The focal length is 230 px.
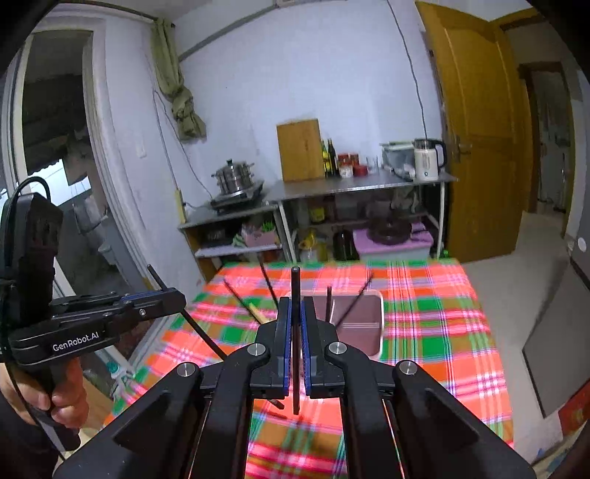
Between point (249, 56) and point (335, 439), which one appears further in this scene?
point (249, 56)

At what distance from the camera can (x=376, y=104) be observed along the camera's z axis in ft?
4.348

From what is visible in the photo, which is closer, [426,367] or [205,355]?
[426,367]

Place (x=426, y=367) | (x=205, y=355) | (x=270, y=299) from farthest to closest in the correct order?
(x=270, y=299)
(x=205, y=355)
(x=426, y=367)

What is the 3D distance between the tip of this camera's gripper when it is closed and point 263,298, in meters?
0.456

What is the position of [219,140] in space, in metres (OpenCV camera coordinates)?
(-0.598, -0.860, 1.620)

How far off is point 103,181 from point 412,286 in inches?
65.70

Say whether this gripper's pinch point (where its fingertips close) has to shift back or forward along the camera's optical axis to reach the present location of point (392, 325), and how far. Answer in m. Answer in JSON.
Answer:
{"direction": "forward", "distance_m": 0.269}

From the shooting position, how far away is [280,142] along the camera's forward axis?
156.4 centimetres

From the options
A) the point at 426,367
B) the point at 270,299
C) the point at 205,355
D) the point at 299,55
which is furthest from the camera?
the point at 299,55

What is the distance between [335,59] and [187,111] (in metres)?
1.182

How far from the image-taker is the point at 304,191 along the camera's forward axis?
4.455 ft

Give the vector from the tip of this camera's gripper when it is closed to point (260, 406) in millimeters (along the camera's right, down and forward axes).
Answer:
(-58, 236, 189)

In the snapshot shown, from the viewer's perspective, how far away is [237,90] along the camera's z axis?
1.400 m

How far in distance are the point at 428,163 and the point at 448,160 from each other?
0.839 feet

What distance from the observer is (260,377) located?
0.223ft

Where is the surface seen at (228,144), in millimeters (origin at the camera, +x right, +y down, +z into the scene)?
(-515, -825, 1630)

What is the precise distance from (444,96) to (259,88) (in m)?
1.301

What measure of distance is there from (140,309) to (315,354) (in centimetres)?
12.9

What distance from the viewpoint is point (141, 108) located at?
3.404 feet

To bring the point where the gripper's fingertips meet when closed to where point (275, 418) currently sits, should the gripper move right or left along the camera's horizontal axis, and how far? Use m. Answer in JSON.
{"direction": "left", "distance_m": 0.031}

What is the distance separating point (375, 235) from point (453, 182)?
660 millimetres

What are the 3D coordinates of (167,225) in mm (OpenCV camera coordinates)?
(-850, -148, 1365)

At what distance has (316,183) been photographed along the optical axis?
1470 millimetres

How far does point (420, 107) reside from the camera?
1.256 m

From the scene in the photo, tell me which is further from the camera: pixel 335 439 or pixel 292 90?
pixel 292 90

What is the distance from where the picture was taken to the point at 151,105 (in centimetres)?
111.2
